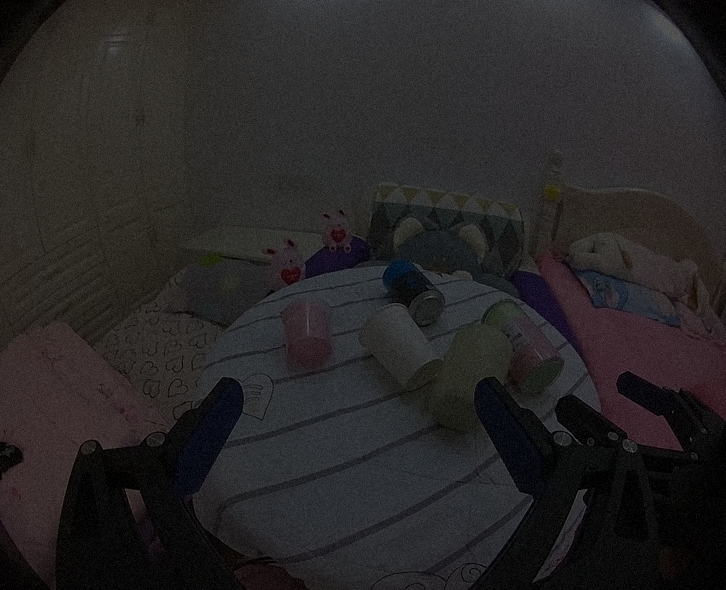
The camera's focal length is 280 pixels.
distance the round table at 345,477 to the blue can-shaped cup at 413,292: 26.7 cm
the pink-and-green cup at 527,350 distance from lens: 28.2 cm
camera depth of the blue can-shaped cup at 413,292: 39.7 cm
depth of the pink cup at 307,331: 31.5 cm
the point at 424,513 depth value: 17.7 cm
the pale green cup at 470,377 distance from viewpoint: 24.3 cm
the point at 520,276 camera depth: 92.9 cm
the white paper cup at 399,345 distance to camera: 30.1 cm
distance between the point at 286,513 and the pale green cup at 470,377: 20.6 cm
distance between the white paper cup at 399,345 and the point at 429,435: 10.4 cm
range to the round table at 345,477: 21.0 cm
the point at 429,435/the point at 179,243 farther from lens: the point at 179,243
